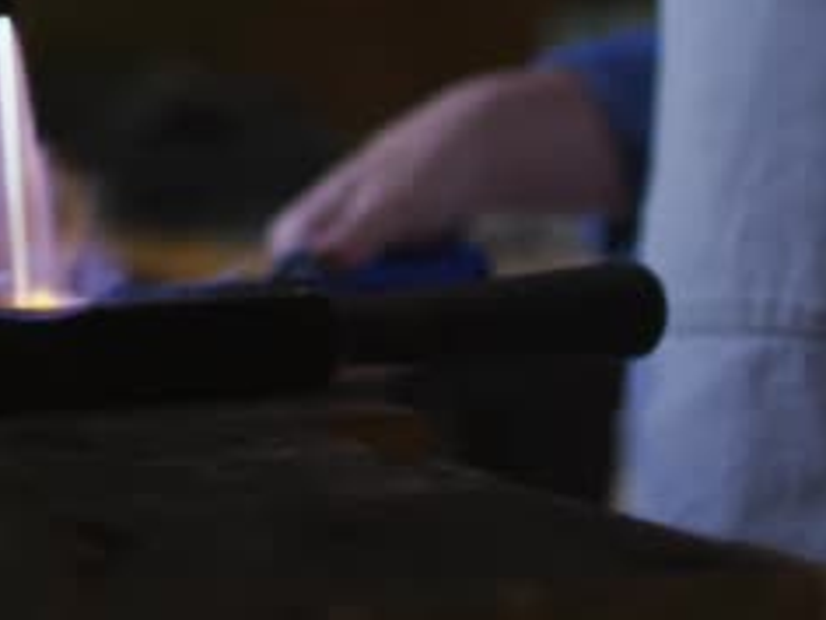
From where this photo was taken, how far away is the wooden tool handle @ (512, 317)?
roughly 92.6cm

